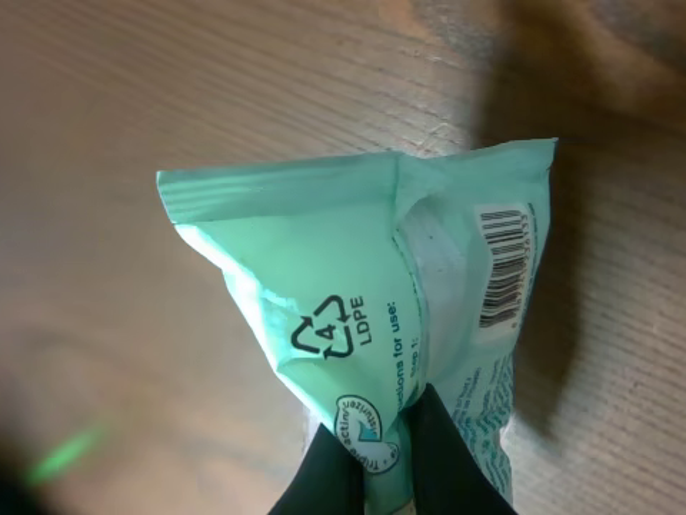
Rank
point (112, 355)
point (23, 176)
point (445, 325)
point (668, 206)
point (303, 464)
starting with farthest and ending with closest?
point (112, 355) > point (23, 176) > point (668, 206) > point (445, 325) > point (303, 464)

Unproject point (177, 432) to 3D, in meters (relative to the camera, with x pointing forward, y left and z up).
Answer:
(0.227, 0.079, -0.084)

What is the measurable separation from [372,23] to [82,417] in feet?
0.82

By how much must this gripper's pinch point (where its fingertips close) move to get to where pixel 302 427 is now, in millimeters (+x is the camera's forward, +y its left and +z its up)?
(95, 23, -34)

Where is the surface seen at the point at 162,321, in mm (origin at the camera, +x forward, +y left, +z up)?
(202, 76, -27)

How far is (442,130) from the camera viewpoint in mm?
125

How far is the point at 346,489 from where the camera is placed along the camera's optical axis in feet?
0.20

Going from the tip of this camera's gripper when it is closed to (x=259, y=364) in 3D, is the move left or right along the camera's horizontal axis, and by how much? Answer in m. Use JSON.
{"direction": "left", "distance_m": 0.039}

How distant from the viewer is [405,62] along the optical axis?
12.2 centimetres

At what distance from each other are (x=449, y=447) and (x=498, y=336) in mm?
37

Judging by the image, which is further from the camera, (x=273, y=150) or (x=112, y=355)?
(x=112, y=355)

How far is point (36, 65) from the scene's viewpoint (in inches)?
7.01

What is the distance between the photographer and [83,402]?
0.25m

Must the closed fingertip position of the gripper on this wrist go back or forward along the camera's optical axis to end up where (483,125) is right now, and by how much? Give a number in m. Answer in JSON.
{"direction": "forward", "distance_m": 0.025}

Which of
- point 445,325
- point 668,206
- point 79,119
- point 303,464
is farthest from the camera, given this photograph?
point 79,119

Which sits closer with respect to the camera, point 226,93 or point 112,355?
point 226,93

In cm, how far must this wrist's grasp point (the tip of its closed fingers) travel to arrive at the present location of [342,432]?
2.6

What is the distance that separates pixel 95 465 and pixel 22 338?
83 mm

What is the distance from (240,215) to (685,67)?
102 mm

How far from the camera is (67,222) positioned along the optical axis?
20.3 centimetres

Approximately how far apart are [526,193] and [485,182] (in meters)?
0.01

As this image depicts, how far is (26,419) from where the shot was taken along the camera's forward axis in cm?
28.5

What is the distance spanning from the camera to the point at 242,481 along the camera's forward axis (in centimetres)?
22.1

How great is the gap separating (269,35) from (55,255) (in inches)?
5.83

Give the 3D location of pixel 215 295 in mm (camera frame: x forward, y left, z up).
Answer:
(183, 49, -15)

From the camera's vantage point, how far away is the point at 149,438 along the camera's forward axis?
0.24 metres

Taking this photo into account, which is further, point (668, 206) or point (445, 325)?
point (668, 206)
